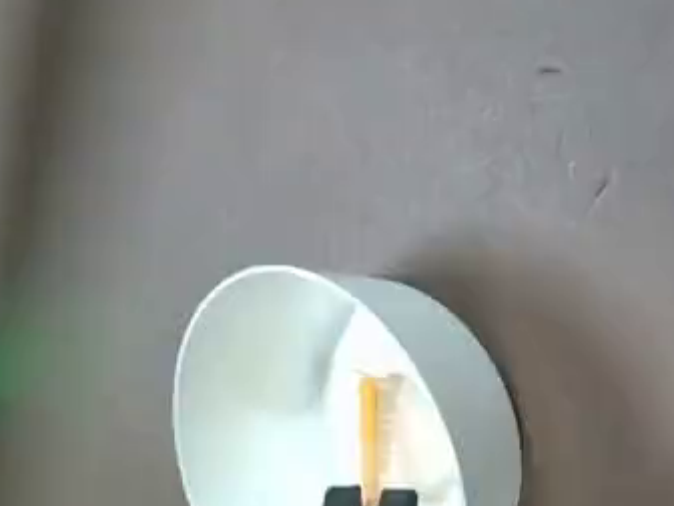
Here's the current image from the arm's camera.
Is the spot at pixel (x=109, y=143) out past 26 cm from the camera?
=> yep
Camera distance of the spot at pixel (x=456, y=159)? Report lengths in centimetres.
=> 22.5 cm
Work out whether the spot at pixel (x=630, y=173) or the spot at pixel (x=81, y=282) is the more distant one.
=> the spot at pixel (x=81, y=282)
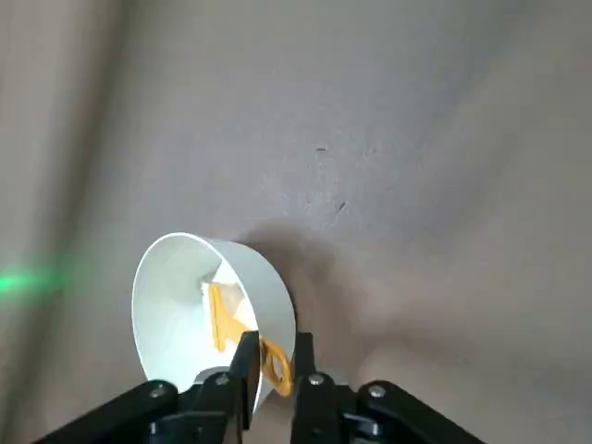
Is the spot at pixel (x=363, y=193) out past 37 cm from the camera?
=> nope
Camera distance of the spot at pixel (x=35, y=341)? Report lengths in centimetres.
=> 48.4 cm
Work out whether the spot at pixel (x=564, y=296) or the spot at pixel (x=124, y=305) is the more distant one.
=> the spot at pixel (x=124, y=305)
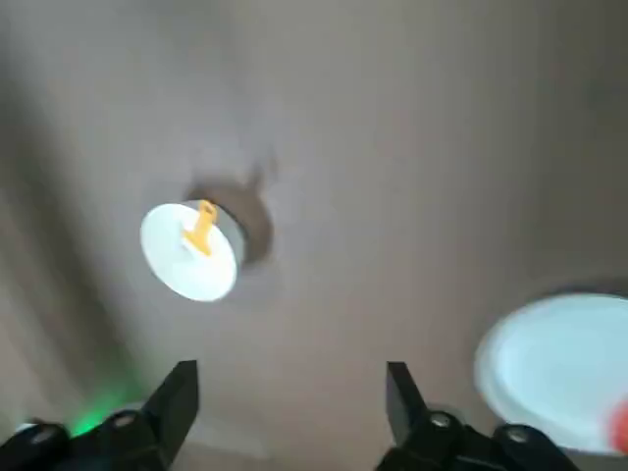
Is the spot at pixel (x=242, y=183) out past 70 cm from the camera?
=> nope
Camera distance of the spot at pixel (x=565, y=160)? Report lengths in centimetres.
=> 30.6 cm
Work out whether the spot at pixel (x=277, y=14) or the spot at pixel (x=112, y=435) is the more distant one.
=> the spot at pixel (x=277, y=14)
